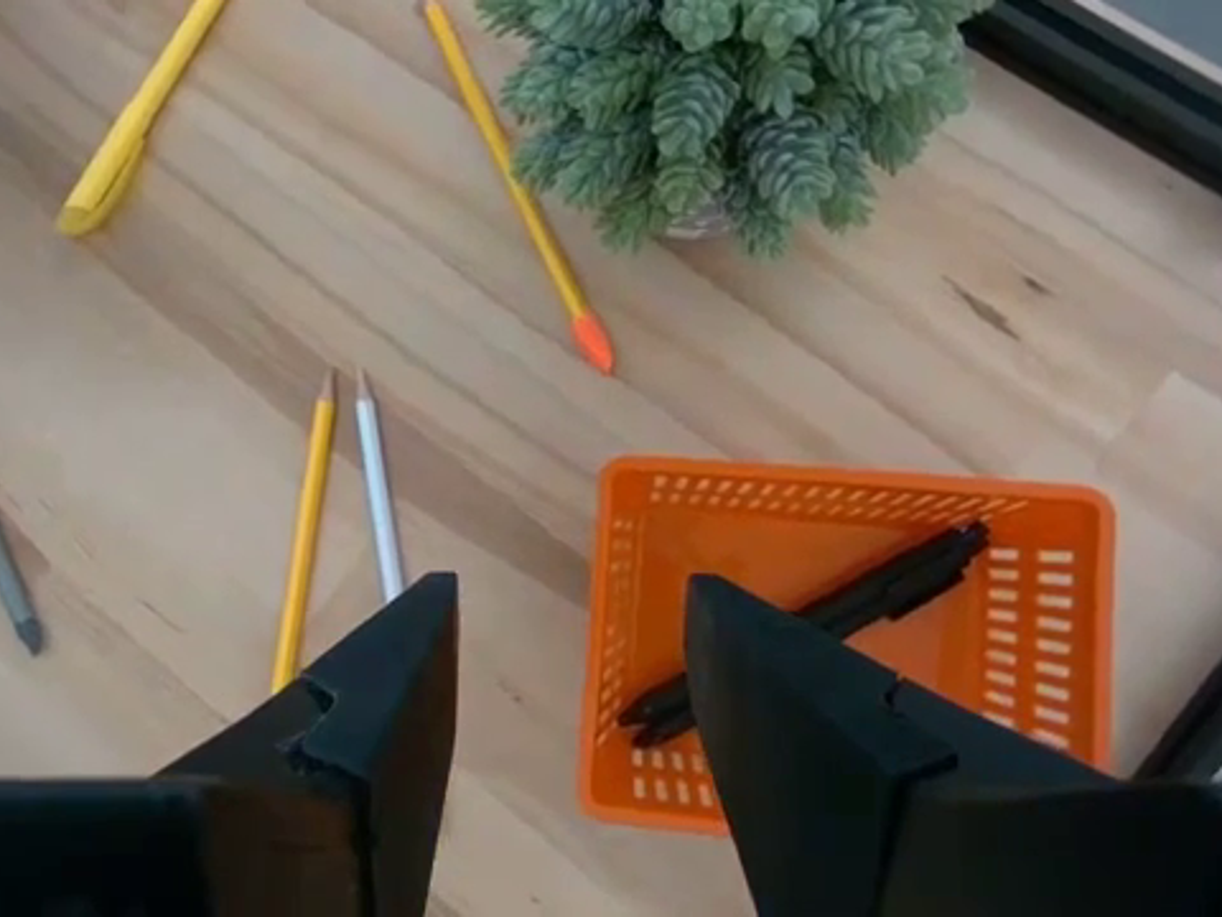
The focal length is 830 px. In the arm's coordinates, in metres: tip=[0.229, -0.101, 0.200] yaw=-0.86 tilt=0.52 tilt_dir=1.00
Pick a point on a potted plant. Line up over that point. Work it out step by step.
Potted plant: pixel (729, 95)
Going straight down, the gripper lands at: (617, 587)
Offset right in the image ≈ 0.033 m
Offset up in the image ≈ 0.127 m
Image right, in the arm's axes = (cos(yaw), sin(yaw)) = (cos(-0.86), sin(-0.86)) = (0.652, -0.758)
Image up, in the arm's axes = (-sin(yaw), cos(yaw)) = (0.758, 0.652)
Move = offset right · image right + offset up · image up = 0.033 · (0.652, -0.758) + 0.127 · (0.758, 0.652) = (0.118, 0.058) m
Goal = tip + move = (0.229, -0.101) + (0.118, 0.058) = (0.347, -0.043) m
Distance to move = √(0.118² + 0.058²) = 0.131 m
Already lined up (within 0.02 m)? 0.131 ≥ 0.02, so no
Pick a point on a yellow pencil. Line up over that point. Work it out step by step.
Yellow pencil: pixel (301, 531)
Going straight down, the gripper lands at: (617, 587)
Offset right in the image ≈ -0.126 m
Offset up in the image ≈ 0.021 m
Image right, in the arm's axes = (cos(yaw), sin(yaw)) = (cos(-0.86), sin(-0.86)) = (0.652, -0.758)
Image up, in the arm's axes = (-sin(yaw), cos(yaw)) = (0.758, 0.652)
Move = offset right · image right + offset up · image up = -0.126 · (0.652, -0.758) + 0.021 · (0.758, 0.652) = (-0.066, 0.109) m
Goal = tip + move = (0.229, -0.101) + (-0.066, 0.109) = (0.163, 0.008) m
Distance to move = √((-0.066)² + 0.109²) = 0.127 m
Already lined up (within 0.02 m)? 0.127 ≥ 0.02, so no
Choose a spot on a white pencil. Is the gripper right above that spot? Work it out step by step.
White pencil: pixel (375, 490)
Going straight down, the gripper lands at: (617, 587)
Offset right in the image ≈ -0.095 m
Offset up in the image ≈ 0.037 m
Image right, in the arm's axes = (cos(yaw), sin(yaw)) = (cos(-0.86), sin(-0.86)) = (0.652, -0.758)
Image up, in the arm's axes = (-sin(yaw), cos(yaw)) = (0.758, 0.652)
Move = offset right · image right + offset up · image up = -0.095 · (0.652, -0.758) + 0.037 · (0.758, 0.652) = (-0.034, 0.096) m
Goal = tip + move = (0.229, -0.101) + (-0.034, 0.096) = (0.195, -0.005) m
Distance to move = √((-0.034)² + 0.096²) = 0.102 m
Lined up (within 0.02 m)? 0.102 ≥ 0.02, so no
